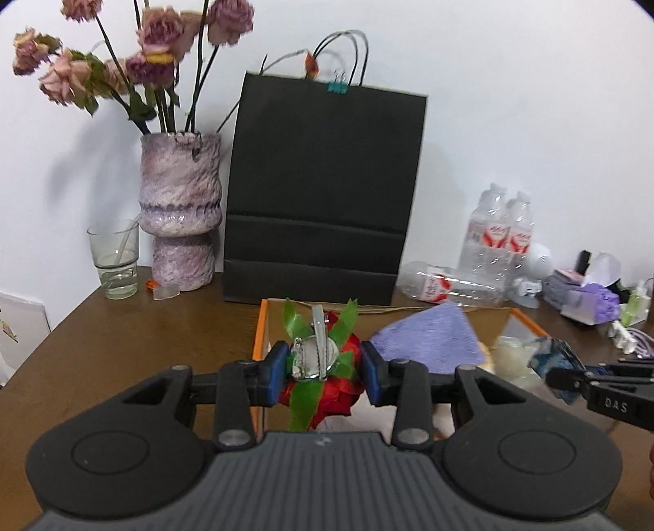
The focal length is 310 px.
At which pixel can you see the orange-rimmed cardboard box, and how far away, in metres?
(262, 327), 0.263 metres

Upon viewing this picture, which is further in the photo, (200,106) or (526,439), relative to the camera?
(200,106)

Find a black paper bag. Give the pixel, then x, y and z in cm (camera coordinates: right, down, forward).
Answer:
(323, 196), at (-0.2, -10.4, 40.5)

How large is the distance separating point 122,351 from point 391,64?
592 millimetres

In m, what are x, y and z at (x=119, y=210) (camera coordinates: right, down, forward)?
(-0.402, -0.123, 0.491)

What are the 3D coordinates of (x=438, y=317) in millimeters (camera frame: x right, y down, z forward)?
(125, 48, 317)

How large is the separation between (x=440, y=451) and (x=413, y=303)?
461mm

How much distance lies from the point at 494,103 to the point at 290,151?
0.416 m

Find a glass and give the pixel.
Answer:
(117,259)

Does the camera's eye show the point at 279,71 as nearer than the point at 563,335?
Yes

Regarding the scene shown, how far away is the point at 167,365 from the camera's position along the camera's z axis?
0.970ft

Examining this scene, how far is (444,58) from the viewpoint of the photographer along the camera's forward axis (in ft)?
1.386

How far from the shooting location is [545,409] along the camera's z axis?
58 millimetres

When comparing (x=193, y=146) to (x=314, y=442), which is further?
(x=193, y=146)

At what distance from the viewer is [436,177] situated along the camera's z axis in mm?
516

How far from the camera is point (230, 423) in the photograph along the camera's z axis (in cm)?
6.4

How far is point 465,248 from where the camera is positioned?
1.849 ft

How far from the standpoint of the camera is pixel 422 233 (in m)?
0.557

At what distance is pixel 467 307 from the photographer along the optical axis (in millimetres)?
354

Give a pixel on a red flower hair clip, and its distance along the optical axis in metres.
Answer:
[327,368], 0.131 metres

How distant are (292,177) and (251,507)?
0.393 meters
